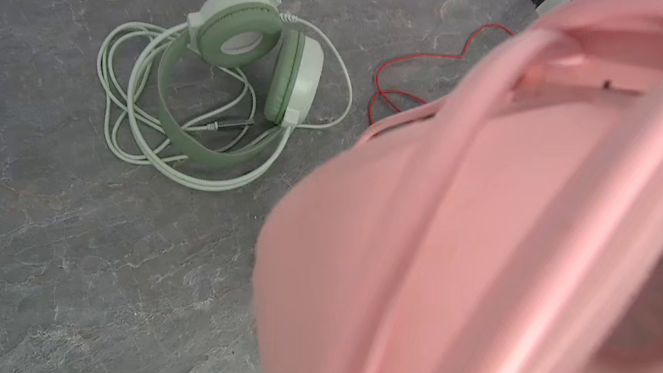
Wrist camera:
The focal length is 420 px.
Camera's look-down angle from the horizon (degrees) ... 58
